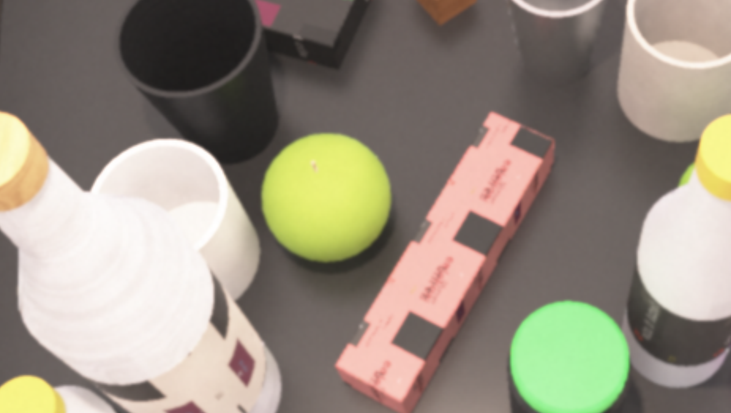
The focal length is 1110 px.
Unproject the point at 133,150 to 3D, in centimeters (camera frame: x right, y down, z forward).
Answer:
(-13.1, -3.2, 63.6)

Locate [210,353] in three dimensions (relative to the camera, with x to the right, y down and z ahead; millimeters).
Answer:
(-72, 69, 525)

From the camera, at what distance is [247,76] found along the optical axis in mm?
629

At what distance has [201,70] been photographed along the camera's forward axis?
2.353ft

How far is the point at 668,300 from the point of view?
20.01 inches

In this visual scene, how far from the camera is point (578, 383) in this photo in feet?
1.739

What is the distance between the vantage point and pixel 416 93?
0.720 m

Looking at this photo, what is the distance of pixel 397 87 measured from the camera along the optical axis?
724 mm

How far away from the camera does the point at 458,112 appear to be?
2.329ft

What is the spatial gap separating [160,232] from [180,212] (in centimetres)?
23.2

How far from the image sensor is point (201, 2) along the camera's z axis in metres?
0.670

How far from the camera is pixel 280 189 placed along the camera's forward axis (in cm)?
63.2

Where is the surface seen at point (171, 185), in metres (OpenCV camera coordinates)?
(-0.117, -0.013, 0.679)
